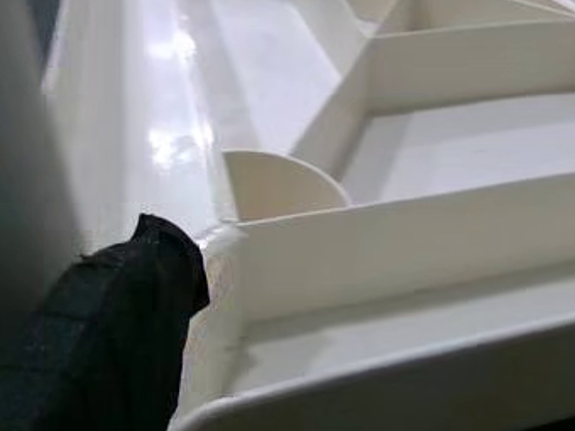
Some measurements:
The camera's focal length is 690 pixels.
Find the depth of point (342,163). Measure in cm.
21.8 centimeters

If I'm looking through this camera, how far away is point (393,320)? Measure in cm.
14.7 centimeters

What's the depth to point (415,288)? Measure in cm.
14.9 centimeters

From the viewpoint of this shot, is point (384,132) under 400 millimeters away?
yep

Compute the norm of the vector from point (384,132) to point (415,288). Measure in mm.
97 millimeters

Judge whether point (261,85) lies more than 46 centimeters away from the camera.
nope

